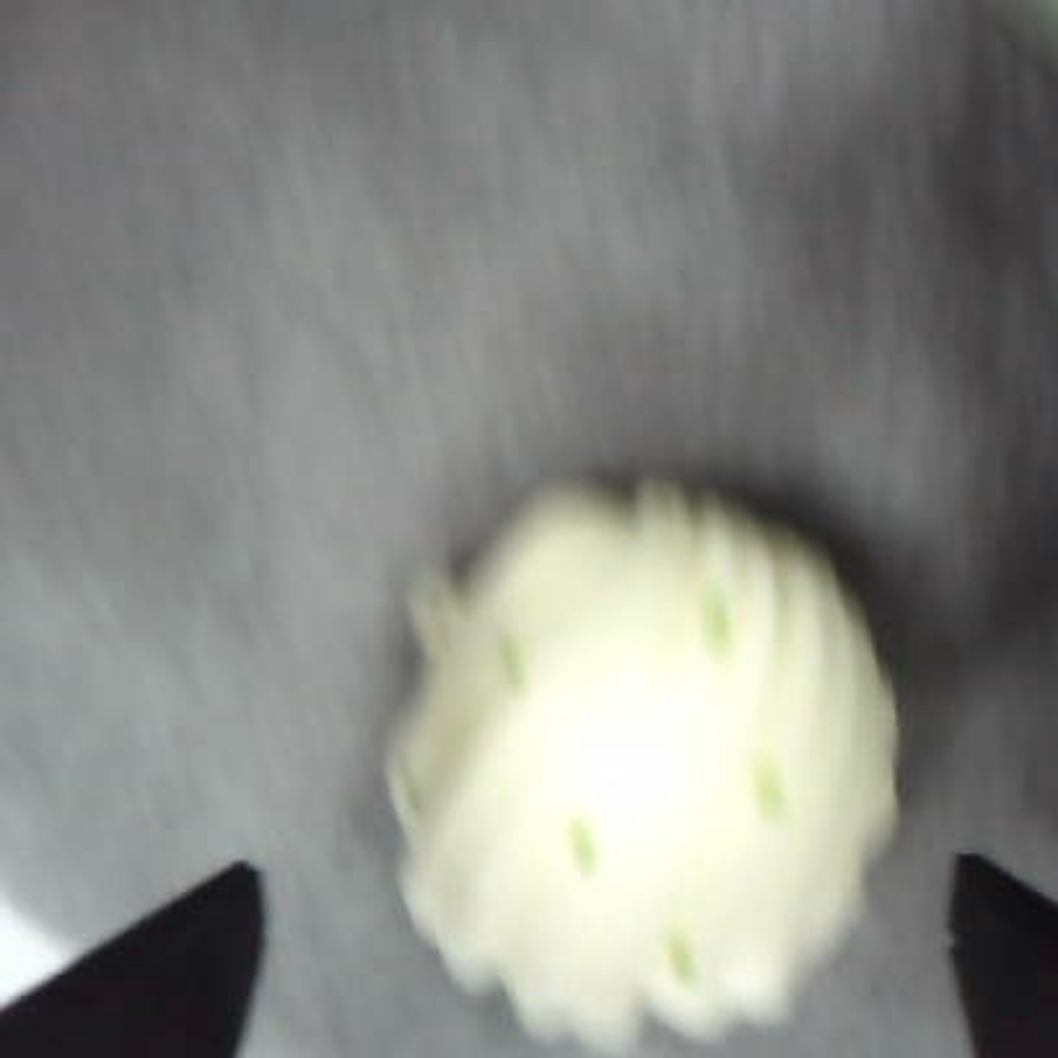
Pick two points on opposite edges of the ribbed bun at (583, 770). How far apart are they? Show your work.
Actual size ≈ 5.6 cm
Edges: (390, 783), (897, 750)
Apparent size = √((897 - 390)² + (783 - 750)²) = 508 px
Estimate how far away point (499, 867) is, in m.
0.119
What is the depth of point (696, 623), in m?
0.118
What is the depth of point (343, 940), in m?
0.150
